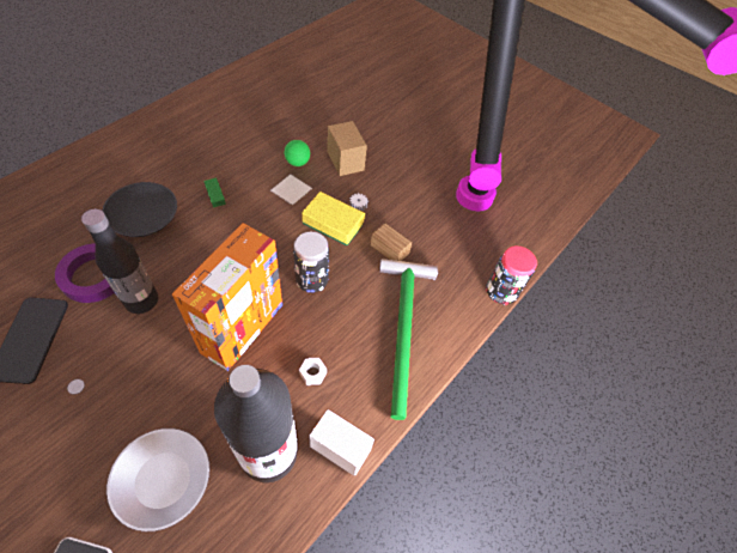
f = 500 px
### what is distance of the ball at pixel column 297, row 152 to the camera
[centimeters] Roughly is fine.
108 cm

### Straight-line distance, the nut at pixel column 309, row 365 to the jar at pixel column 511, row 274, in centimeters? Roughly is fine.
39 cm

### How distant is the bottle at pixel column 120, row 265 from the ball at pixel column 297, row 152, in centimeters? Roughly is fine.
46 cm

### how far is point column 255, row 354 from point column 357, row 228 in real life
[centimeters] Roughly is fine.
33 cm

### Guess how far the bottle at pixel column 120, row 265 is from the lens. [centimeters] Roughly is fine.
77 cm

